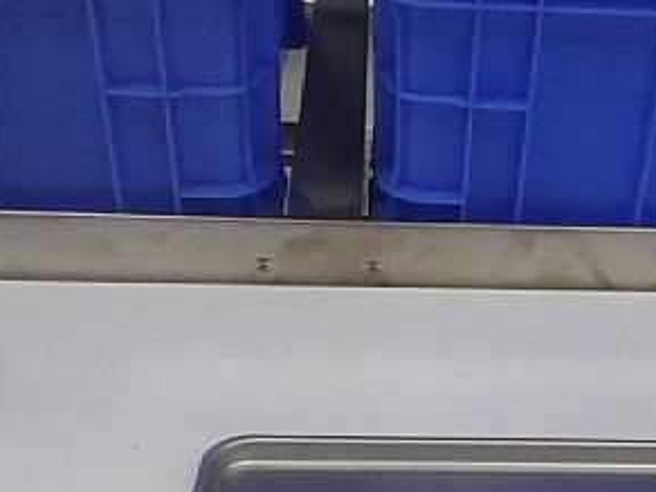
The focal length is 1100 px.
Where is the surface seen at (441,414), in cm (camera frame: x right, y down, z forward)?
(4.8, 7.3, 47.1)

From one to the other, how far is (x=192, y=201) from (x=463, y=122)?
14.4 centimetres

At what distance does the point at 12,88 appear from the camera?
1.816 feet

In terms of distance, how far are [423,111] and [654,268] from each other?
0.495 feet

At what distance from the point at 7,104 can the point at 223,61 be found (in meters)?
0.106

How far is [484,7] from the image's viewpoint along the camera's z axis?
515mm

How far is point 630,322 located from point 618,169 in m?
0.079

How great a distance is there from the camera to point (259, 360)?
1.687ft

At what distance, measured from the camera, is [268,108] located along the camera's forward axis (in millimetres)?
576

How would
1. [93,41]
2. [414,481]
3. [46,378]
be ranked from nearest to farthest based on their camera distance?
[414,481]
[46,378]
[93,41]

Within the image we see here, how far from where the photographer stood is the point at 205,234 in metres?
0.579

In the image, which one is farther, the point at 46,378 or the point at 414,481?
the point at 46,378

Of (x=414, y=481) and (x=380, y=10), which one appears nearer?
(x=414, y=481)

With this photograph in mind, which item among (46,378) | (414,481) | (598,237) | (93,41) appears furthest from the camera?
(598,237)

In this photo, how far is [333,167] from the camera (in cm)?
62.5

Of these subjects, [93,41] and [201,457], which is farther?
[93,41]

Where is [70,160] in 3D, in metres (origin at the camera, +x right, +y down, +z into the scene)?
(-0.125, -0.041, 0.573)

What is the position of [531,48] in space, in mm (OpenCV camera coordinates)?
(96, -94, 525)

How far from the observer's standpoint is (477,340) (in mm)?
531

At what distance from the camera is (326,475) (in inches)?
16.79

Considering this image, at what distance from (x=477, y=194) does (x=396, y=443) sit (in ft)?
0.586

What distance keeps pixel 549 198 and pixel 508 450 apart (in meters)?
0.182

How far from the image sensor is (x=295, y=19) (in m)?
0.777
